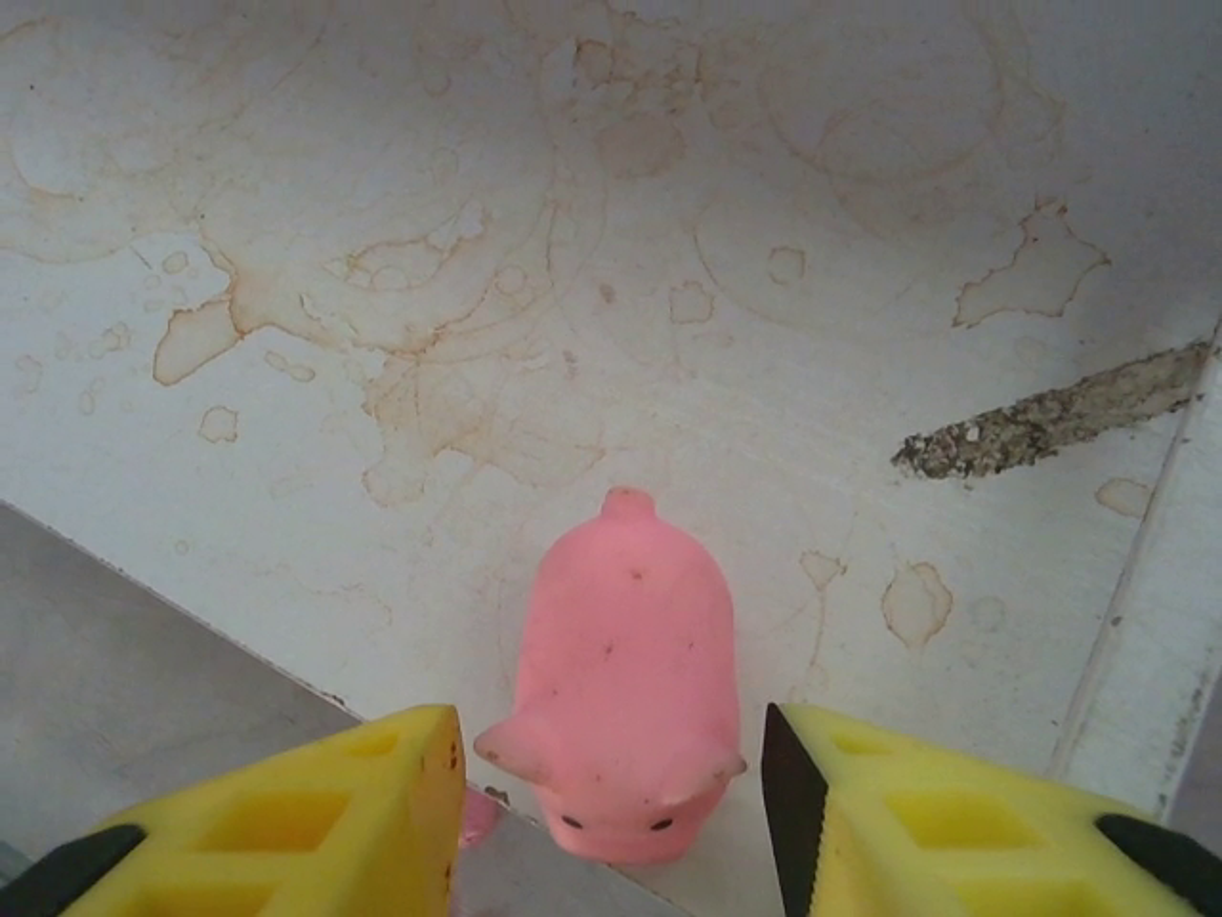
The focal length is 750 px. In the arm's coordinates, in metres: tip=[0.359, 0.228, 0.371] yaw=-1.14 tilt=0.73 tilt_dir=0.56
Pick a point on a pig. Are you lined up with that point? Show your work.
Pig: pixel (621, 698)
Spot straight below the gripper: (614, 744)
Error right in the image ≈ 0.001 m
Error up in the image ≈ 0.005 m
Image right, in the arm's axes = (cos(yaw), sin(yaw)) = (cos(-1.14), sin(-1.14)) = (0.418, -0.909)
Image up, in the arm's axes = (-sin(yaw), cos(yaw)) = (0.909, 0.418)
Move = error right · image right + error up · image up = 0.001 · (0.418, -0.909) + 0.005 · (0.909, 0.418) = (0.005, 0.001) m
New position = tip + move = (0.359, 0.228) + (0.005, 0.001) = (0.364, 0.229) m
Distance to move = √(0.005² + 0.001²) = 0.005 m
Lined up (within 0.02 m)? 0.005 < 0.02, so yes
